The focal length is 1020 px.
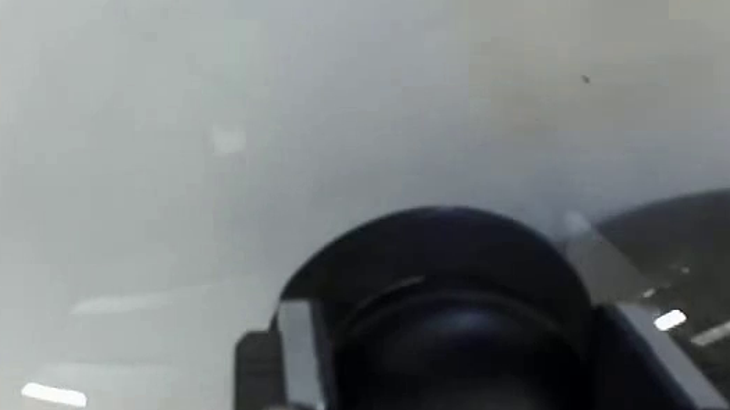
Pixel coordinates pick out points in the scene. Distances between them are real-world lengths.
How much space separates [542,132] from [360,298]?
192 mm

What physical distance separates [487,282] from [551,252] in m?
0.016

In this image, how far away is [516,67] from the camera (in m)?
0.337

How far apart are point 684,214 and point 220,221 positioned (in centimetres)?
15.3

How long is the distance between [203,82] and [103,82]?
3.2 centimetres

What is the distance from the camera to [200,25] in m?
0.322

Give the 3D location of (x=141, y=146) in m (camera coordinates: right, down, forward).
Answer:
(-0.074, -0.019, 0.333)

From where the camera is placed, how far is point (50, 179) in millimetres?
333

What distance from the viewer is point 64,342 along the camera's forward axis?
1.159ft

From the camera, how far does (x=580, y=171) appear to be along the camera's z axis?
13.81 inches

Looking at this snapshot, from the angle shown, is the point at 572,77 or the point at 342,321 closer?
the point at 342,321

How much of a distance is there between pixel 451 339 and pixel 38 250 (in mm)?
221

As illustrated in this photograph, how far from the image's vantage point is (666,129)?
349mm

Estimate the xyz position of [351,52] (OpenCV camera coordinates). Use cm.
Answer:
(-0.5, -4.9, 33.0)

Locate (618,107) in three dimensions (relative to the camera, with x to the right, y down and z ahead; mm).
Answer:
(82, -32, 345)

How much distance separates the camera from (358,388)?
16.0 cm

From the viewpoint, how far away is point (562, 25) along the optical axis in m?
0.335

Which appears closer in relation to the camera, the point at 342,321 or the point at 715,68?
the point at 342,321

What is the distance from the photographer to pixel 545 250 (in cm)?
17.6

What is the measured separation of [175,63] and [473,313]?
0.631 ft
